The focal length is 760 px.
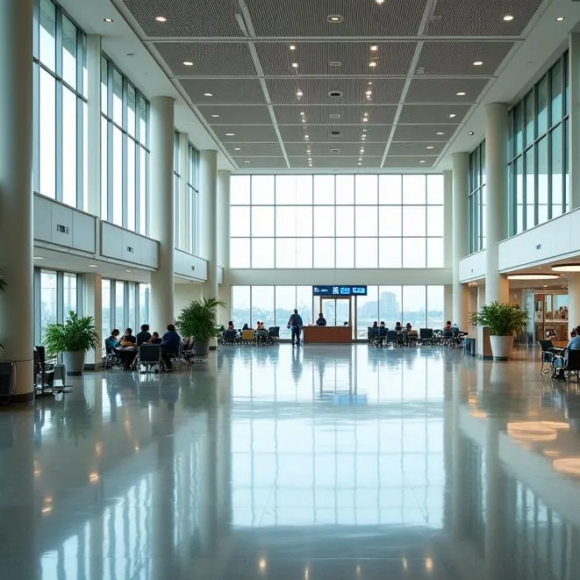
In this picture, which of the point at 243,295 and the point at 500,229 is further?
the point at 243,295

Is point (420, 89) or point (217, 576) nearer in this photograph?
point (217, 576)

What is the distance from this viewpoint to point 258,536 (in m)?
5.09

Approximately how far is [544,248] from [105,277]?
13617 mm

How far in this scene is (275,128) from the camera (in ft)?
89.0

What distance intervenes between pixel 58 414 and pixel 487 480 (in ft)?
23.1

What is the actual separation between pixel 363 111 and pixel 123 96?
765cm

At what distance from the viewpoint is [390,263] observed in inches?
1520

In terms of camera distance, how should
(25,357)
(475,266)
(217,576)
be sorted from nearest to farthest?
(217,576) → (25,357) → (475,266)

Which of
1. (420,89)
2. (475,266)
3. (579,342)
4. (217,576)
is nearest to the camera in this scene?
(217,576)

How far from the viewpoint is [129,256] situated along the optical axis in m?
20.6

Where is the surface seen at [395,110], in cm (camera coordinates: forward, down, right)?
(2420, -583, 341)

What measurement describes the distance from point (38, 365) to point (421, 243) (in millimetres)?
27163

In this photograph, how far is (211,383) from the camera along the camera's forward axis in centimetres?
1635

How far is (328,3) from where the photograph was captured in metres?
15.3

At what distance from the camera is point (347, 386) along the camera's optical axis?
15.3 m

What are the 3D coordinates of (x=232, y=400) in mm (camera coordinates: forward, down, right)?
(12870, 1857, -966)

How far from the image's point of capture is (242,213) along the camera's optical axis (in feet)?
128

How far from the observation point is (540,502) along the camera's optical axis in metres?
5.87

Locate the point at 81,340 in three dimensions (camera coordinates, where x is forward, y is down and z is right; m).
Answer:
(17.81, 1.17, -4.81)

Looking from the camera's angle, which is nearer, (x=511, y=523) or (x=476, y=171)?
(x=511, y=523)

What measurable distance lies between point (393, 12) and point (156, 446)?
11.1m

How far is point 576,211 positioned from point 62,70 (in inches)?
480
